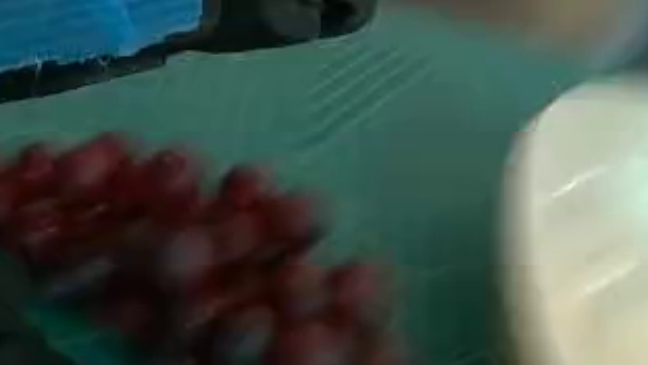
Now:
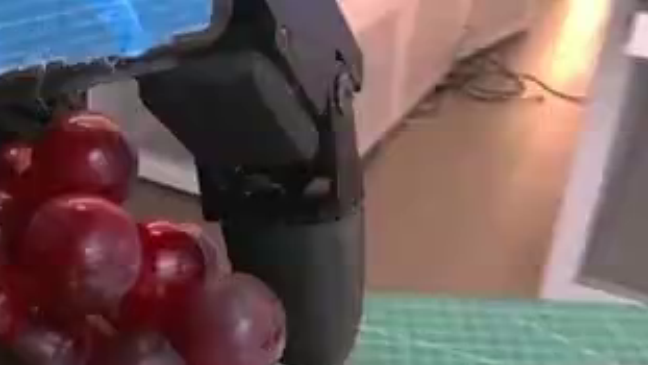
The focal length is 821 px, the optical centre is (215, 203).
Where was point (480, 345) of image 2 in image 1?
[560, 96]
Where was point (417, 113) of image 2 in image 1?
out of view
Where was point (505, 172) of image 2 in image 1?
[543, 18]
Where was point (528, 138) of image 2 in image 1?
out of view
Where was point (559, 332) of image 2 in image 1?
hidden
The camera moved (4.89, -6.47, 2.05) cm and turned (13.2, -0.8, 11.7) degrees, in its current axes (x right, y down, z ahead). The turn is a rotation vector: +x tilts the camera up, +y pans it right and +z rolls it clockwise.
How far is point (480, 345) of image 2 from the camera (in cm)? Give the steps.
Match in image 1: (560, 96)
Lens distortion: small
Without the rotation = (560, 96) rotated by (-13.2, 0.8, -11.7) degrees = (559, 216)
Disparity in y = 216 − 345 = -129 px
Pixels from centre = 216 − 203 = 13 px
Depth = (focal length × move down − pixels from centre × move ahead) ÷ disparity = (821 × (-6.47) − 13 × 2.05) ÷ (-129) = (-5311.87 − 26.65) ÷ (-129) = -5338.52 ÷ (-129) = 41.4 cm
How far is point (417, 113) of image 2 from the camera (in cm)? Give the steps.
Match in image 1: out of view, so can't triangulate
Depth by eye ≈ 232.9 cm
